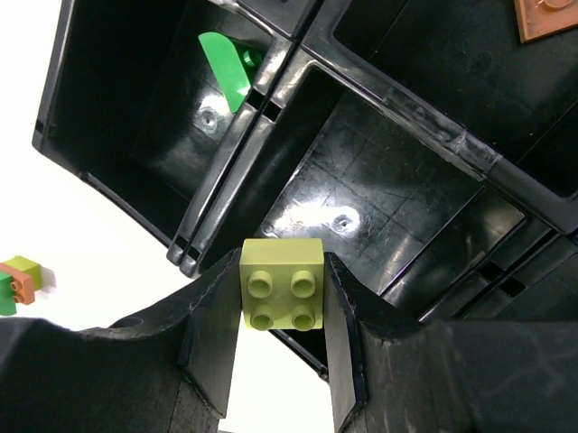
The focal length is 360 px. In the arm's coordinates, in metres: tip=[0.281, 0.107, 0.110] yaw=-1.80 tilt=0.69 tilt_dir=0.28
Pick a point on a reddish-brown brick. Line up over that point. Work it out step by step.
Reddish-brown brick: pixel (546, 16)
Where the gripper would land: (283, 258)
Offset right in the image ≈ 0.094 m
Offset up in the image ≈ 0.100 m
Image right, in the arm's axes = (cos(yaw), sin(yaw)) = (cos(-1.80), sin(-1.80)) = (-0.227, -0.974)
Image up, in the arm's axes = (-sin(yaw), cos(yaw)) = (0.974, -0.227)
Move = offset right × image right + offset up × image up = 0.094 × (-0.227, -0.974) + 0.100 × (0.974, -0.227) = (0.076, -0.114) m
New position = tip + move = (0.281, 0.107) + (0.076, -0.114) = (0.357, -0.007) m
Distance to move = √(0.076² + (-0.114)²) = 0.137 m
Lined up before moving (within 0.02 m)? 0.137 ≥ 0.02, so no
